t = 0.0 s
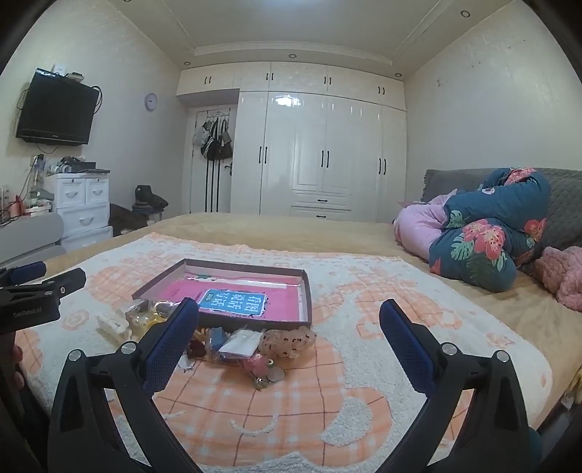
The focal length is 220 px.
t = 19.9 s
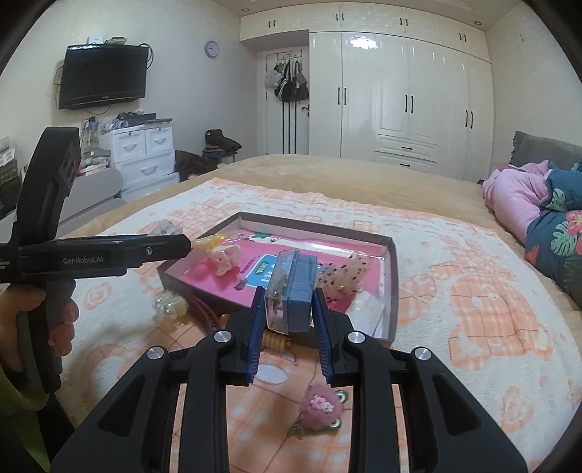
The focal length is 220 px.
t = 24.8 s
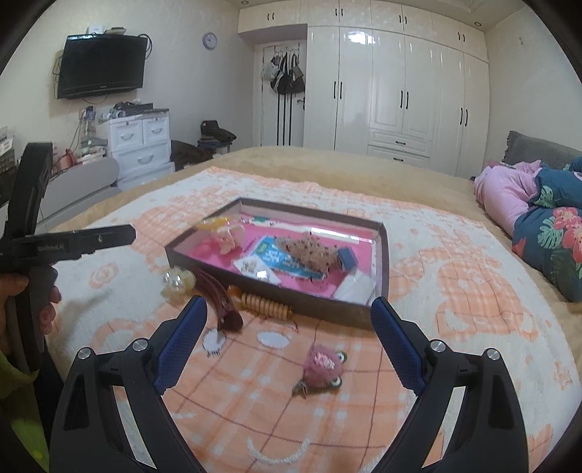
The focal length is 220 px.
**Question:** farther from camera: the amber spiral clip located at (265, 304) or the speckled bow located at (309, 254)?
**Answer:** the speckled bow

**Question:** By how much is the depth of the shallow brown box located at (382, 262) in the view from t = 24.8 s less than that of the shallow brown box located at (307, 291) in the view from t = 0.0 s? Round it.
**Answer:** 4 in

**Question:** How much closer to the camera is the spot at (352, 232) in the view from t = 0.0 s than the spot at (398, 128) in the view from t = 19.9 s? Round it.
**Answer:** 31 in

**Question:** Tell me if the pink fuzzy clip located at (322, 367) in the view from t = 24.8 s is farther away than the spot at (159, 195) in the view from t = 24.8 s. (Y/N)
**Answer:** N

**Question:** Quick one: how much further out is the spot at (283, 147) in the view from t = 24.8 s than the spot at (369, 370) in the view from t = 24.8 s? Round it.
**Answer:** 58 in

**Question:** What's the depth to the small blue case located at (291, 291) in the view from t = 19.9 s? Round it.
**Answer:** 5 in

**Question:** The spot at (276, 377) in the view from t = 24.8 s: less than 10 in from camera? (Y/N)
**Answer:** Y

